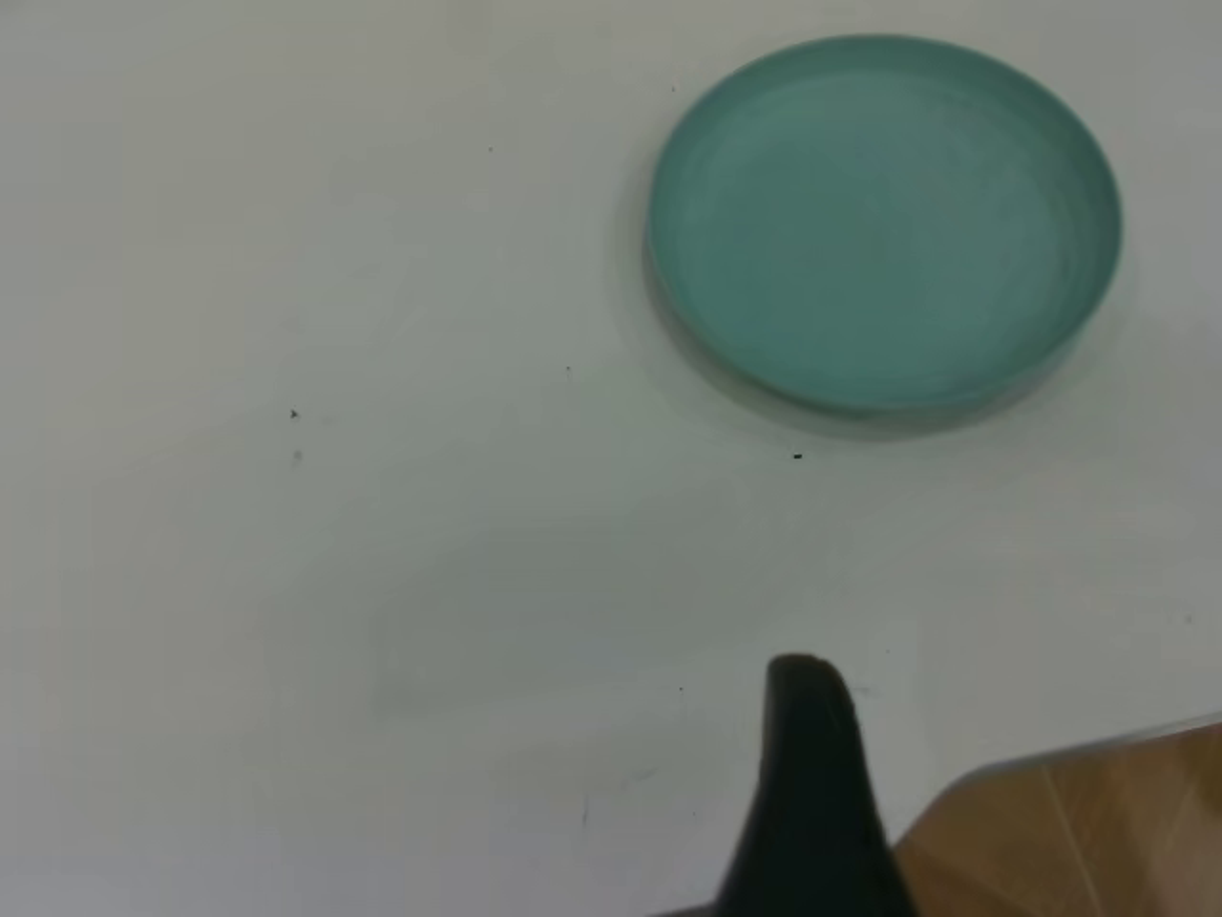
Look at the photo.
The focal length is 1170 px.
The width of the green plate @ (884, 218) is 19.9 centimeters.
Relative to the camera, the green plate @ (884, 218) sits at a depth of 51.3 centimeters.
